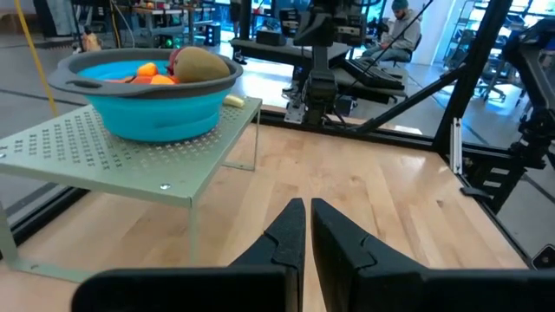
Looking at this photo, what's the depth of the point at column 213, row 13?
about 473.5 centimetres
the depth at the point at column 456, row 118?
about 74.2 centimetres
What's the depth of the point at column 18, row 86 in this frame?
about 309.5 centimetres
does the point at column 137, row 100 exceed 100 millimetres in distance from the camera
yes
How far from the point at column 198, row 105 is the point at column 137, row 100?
about 5.9 centimetres
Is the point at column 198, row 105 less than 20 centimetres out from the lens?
no
